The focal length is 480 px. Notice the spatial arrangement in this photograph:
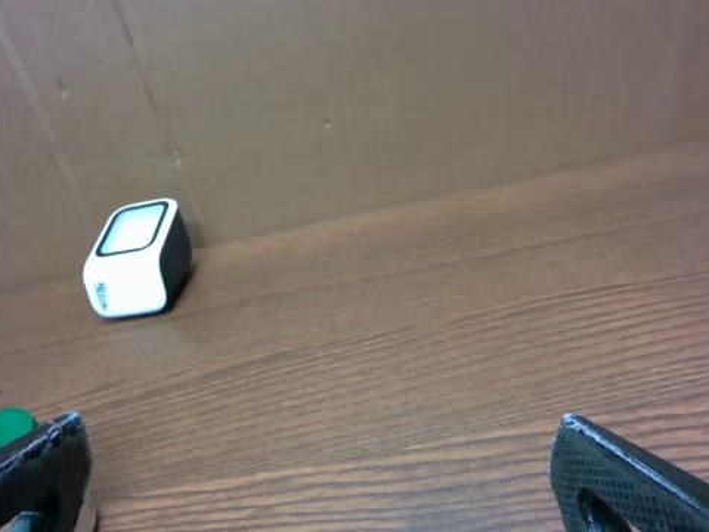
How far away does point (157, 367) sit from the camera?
0.416m

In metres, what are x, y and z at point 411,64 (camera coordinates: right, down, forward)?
(0.064, -0.230, 0.549)

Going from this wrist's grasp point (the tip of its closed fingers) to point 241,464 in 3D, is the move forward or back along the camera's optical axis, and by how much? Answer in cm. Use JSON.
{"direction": "forward", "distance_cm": 21.2}

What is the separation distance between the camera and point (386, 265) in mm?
496

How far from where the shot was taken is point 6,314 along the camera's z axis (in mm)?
573

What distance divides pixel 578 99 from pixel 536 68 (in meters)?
0.065

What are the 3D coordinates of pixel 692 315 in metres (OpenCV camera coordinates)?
(0.235, 0.035, 0.351)

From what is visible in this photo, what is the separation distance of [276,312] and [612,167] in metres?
0.434

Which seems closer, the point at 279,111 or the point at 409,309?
the point at 409,309

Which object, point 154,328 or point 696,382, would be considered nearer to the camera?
point 696,382

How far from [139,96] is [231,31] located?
0.133m

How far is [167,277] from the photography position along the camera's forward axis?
490 millimetres

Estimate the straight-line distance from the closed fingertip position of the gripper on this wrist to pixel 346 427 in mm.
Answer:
236

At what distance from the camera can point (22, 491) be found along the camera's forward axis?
0.070m

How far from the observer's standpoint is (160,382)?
396mm

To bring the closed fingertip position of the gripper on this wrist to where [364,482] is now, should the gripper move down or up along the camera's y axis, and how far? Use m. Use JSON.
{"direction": "down", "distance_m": 0.092}

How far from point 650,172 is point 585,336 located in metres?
0.311

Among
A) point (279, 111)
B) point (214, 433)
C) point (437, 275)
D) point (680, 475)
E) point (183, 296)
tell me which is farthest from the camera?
point (279, 111)

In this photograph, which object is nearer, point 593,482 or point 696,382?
point 593,482

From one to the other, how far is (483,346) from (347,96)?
34.1 centimetres

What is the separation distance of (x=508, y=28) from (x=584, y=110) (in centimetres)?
13.7

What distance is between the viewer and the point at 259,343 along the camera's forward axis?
0.419 metres

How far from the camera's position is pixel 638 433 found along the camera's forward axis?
0.278m

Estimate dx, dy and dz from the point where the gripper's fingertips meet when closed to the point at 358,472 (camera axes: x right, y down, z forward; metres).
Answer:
(0.009, 0.089, 0.193)

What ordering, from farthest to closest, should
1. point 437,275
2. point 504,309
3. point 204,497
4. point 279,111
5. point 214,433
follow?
point 279,111, point 437,275, point 504,309, point 214,433, point 204,497

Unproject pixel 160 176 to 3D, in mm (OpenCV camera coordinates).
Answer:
(-247, -114, 590)

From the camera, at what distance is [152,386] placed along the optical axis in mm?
394
